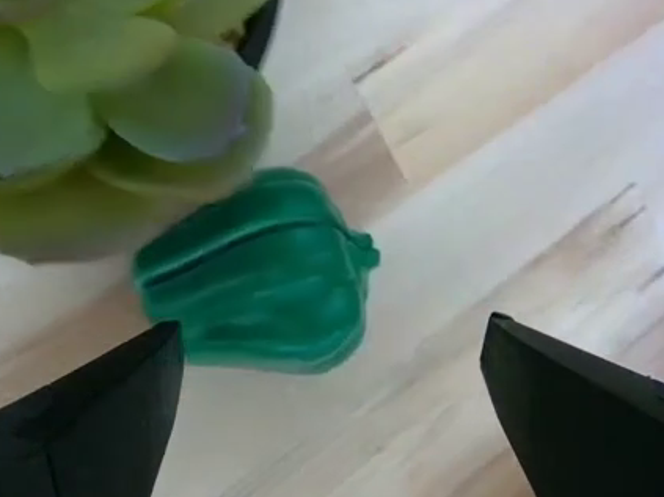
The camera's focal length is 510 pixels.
When you look at this photo, can you tell me which of the two, the potted plant at (27, 93) or the dark green toy pepper at (253, 273), is positioned farther away from the camera that took it? It's the dark green toy pepper.
What depth would a depth sensor at the camera report for pixel (399, 319)? (in meters) 0.165 m from the camera.
depth of pixel (449, 243) relative to pixel (124, 378), how much more
(in meters) Estimated 0.093 m.
